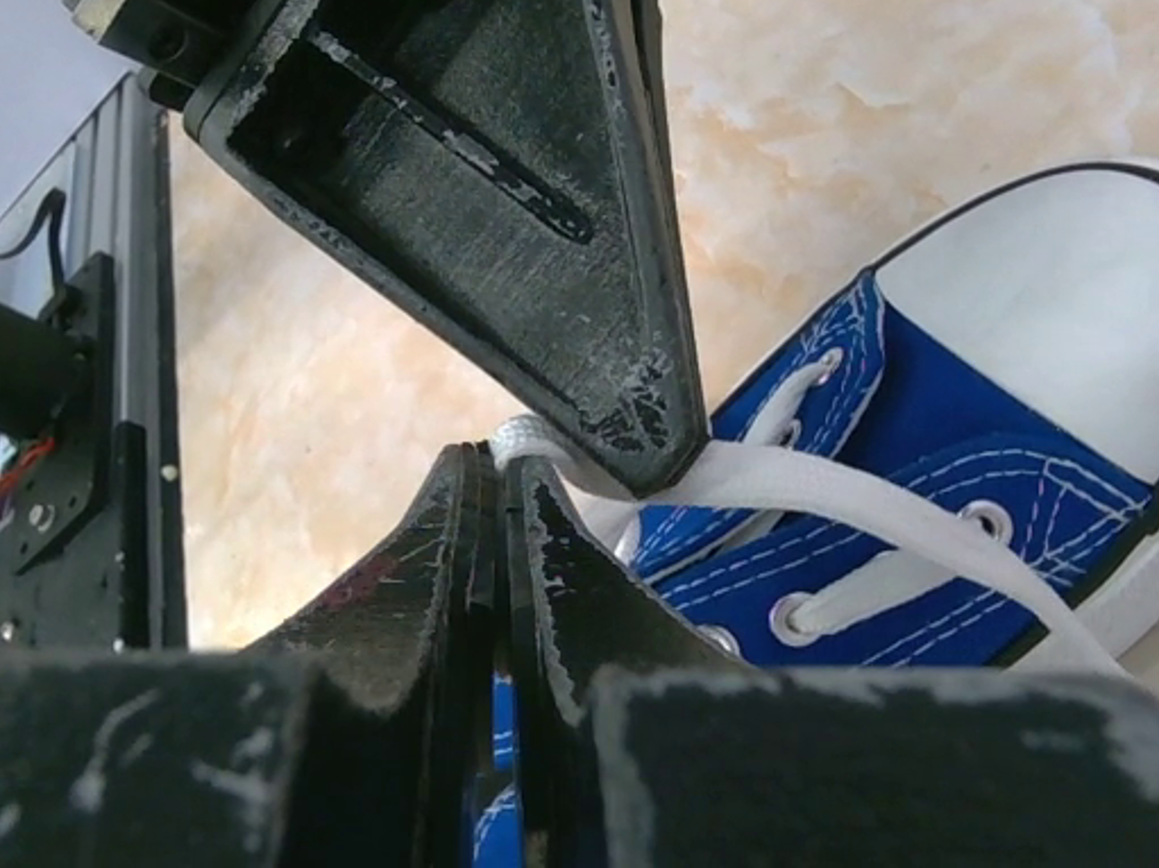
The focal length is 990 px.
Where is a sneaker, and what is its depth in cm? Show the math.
Pixel: (1003, 427)
Endpoints: (851, 283), (1153, 625)
Span in the image = sqrt((1153 - 851)^2 + (625 - 283)^2) = 456 px
Actual span: about 8.4 cm
Depth = focal length * actual span / span in the image = 990 * 8.4 / 456 = 18.2 cm
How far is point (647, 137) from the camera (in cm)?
13.6
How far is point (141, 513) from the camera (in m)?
0.452
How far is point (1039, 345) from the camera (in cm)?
17.1
